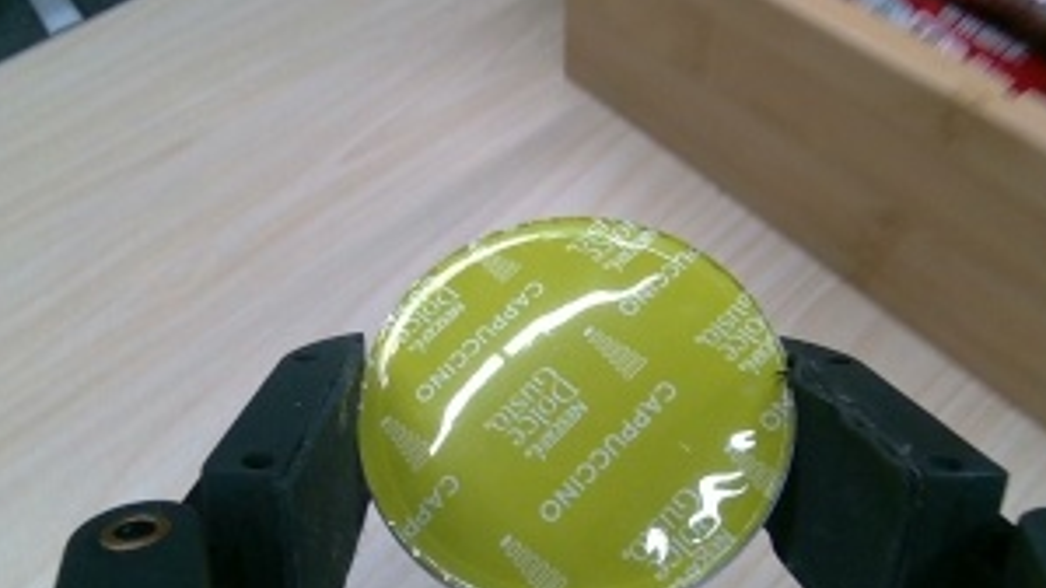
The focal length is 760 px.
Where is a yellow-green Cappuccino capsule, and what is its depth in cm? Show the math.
Pixel: (575, 421)
Opposite edges: (362, 418), (792, 418)
Size in the image = 792 - 362 = 430 px
True size ~ 4.9 cm
Distance = focal length * true size / size in the image = 760 * 4.9 / 430 = 8.7 cm
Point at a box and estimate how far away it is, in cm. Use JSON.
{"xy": [1030, 236], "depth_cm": 17.8}
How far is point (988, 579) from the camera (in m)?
0.066
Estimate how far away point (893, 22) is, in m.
0.192
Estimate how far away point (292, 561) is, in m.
0.068
